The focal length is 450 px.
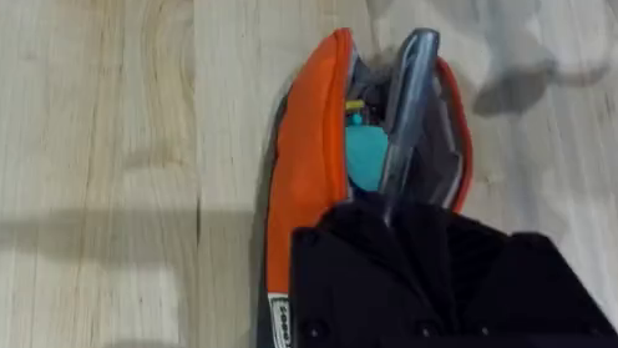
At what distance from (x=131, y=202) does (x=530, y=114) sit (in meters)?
0.304

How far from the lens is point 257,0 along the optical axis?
32.6 cm

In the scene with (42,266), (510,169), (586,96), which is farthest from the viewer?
(586,96)

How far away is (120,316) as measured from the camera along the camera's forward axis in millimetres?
258

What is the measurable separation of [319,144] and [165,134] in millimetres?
118

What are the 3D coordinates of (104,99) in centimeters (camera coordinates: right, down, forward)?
(-13.1, -4.8, 28.2)

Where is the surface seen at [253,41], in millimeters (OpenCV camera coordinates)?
(-39, -93, 318)

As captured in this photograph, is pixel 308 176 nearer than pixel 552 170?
Yes

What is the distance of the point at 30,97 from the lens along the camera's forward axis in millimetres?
271

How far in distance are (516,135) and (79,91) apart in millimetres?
315

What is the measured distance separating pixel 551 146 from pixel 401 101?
0.224 m

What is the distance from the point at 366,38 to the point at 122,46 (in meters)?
0.174

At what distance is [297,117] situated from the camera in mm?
244

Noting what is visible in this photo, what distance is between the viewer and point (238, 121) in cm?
30.2

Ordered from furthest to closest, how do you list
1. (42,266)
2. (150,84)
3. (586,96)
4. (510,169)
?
(586,96)
(510,169)
(150,84)
(42,266)

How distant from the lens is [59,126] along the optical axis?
0.272 meters

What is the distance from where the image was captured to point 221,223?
284 mm

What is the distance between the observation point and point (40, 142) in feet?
0.875

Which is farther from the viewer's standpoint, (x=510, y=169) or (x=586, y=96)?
(x=586, y=96)

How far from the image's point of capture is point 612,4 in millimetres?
417

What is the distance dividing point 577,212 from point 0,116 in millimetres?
407

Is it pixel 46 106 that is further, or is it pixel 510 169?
pixel 510 169

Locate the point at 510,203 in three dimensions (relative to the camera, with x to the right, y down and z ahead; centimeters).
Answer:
(14.8, 2.2, 34.4)
